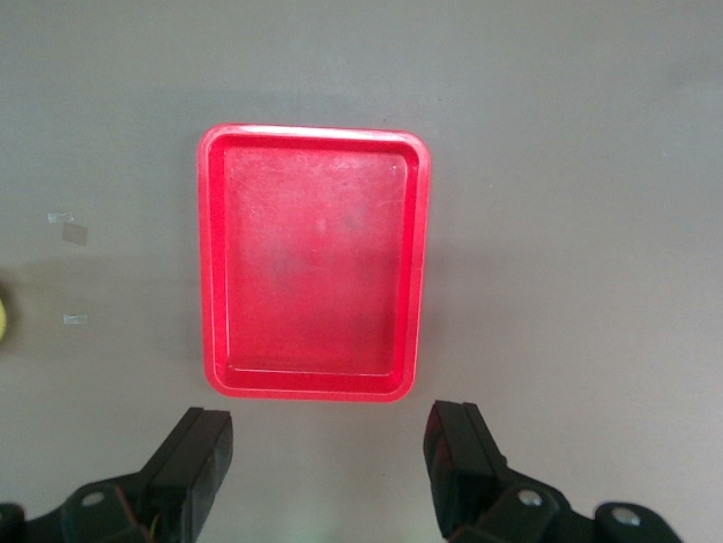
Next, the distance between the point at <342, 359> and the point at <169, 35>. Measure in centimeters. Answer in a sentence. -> The 3D distance between the point at <342, 359> and the point at <169, 35> comes to 43.7 centimetres.
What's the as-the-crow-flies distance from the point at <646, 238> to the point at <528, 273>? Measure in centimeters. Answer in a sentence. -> The vector from the point at <646, 238> to the point at <528, 273> has a length of 15.3 centimetres.
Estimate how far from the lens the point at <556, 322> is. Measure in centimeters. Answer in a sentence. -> The range from the camera to the point at <556, 322> is 58.0 centimetres.
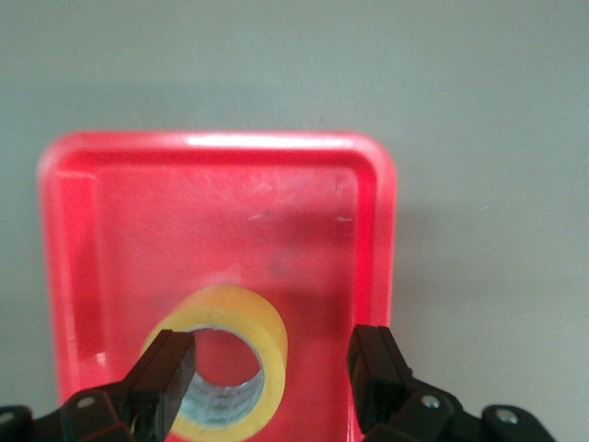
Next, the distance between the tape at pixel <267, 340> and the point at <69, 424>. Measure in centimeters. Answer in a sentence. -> The 3D distance between the tape at pixel <267, 340> and the point at <69, 424> comes to 17.2 centimetres.
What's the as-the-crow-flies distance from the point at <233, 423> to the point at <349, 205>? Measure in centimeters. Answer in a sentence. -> The vector from the point at <233, 423> to the point at <349, 205> has a length of 19.0 centimetres.
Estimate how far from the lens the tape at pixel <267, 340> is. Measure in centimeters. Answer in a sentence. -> The range from the camera to the tape at pixel <267, 340> is 25.4 centimetres.
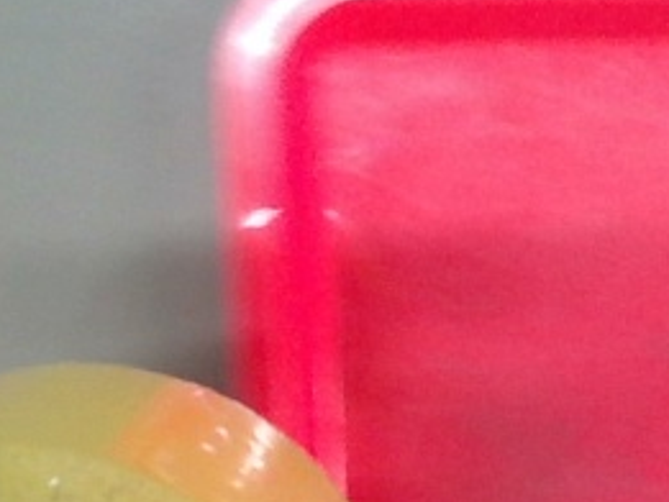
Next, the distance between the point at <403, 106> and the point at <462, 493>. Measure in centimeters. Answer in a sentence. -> The 3D distance between the point at <403, 106> and the point at <462, 493> comes to 12.6 centimetres.
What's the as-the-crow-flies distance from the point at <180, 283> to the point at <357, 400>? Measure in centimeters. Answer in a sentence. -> The vector from the point at <180, 283> to the point at <357, 400> has a length of 6.8 centimetres.
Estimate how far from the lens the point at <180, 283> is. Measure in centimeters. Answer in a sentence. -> The range from the camera to the point at <180, 283> is 32.0 centimetres.
